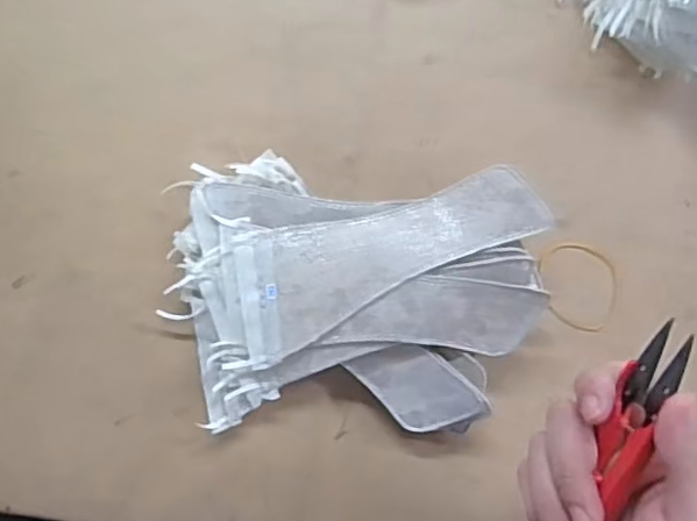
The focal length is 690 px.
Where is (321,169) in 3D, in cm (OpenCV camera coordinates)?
(-1.6, -5.1, 37.8)

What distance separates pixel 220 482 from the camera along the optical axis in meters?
0.365

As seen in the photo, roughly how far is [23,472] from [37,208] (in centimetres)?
13.8

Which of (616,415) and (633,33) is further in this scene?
(633,33)

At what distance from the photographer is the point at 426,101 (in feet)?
1.293

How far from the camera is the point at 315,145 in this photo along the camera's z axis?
38.0 cm

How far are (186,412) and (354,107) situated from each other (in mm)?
189

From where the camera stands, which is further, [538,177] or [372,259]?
[538,177]

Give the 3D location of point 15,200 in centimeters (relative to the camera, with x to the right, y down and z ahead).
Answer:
(-17.8, -3.2, 35.9)

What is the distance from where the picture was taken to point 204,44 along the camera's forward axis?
0.374 m

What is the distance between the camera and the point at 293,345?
1.133ft

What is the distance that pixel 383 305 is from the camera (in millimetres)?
345

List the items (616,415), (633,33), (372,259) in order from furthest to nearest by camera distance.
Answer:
(633,33) → (372,259) → (616,415)

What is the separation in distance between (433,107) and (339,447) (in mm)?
197

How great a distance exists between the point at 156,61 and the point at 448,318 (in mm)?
208

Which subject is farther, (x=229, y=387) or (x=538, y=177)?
(x=538, y=177)

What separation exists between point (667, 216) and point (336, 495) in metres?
0.246

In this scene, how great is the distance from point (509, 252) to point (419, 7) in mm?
153

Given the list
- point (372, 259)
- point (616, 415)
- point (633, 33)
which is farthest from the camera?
point (633, 33)

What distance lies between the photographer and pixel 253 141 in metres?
0.375

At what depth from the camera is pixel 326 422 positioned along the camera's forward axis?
0.378 meters

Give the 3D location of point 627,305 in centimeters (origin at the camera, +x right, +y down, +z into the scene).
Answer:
(15.8, 2.5, 40.2)

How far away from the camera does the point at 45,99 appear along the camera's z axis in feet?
1.185
